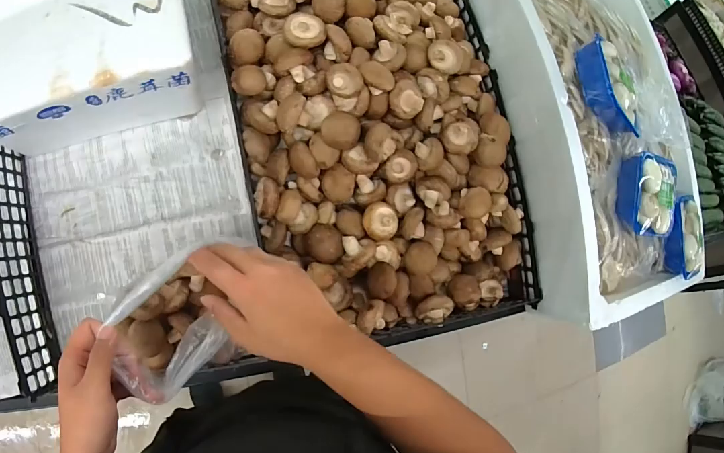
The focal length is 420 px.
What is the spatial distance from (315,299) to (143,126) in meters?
0.37

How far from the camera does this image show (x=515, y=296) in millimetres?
658

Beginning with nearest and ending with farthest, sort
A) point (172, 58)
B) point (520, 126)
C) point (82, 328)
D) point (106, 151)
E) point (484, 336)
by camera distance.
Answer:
point (82, 328)
point (172, 58)
point (106, 151)
point (520, 126)
point (484, 336)

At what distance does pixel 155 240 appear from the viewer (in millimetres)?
502

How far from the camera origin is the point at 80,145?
0.48 meters

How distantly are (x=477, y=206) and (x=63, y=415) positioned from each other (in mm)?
522

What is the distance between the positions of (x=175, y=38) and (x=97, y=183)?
0.25 metres

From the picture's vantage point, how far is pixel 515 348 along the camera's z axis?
1.67 metres

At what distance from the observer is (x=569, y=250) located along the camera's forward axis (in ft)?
1.72

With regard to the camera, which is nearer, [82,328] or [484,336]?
[82,328]

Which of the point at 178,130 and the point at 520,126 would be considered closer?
the point at 178,130

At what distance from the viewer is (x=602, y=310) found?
19.92 inches

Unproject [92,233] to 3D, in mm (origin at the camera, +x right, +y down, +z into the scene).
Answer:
(-362, -3, 479)

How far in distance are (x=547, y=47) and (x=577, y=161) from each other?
15.9 cm

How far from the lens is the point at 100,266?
18.70 inches

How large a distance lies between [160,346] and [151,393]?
0.457 ft

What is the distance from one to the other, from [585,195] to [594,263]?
87 mm

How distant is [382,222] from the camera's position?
21.09 inches

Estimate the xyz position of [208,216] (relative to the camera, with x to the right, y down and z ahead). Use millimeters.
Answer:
(-204, -17, 530)

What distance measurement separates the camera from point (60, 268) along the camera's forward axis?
0.46 metres

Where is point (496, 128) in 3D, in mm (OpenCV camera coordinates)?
(195, -142, 559)

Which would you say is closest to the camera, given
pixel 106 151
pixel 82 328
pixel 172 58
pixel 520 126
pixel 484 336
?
pixel 82 328

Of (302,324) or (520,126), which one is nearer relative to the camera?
(302,324)
